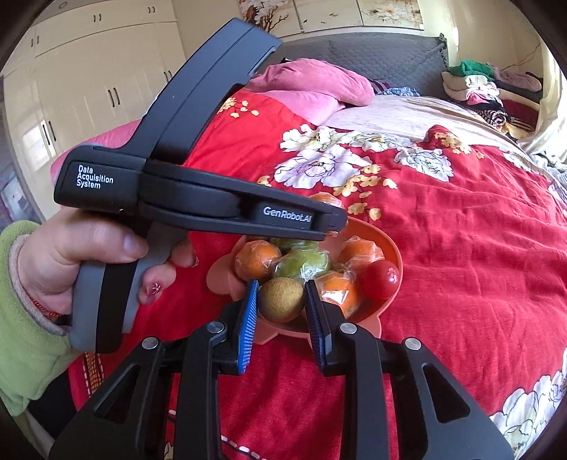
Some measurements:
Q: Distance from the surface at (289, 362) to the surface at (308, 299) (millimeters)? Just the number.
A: 61
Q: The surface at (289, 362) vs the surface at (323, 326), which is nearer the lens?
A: surface at (323, 326)
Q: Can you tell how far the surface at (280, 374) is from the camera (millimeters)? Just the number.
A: 122
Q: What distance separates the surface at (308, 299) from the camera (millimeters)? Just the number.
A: 101
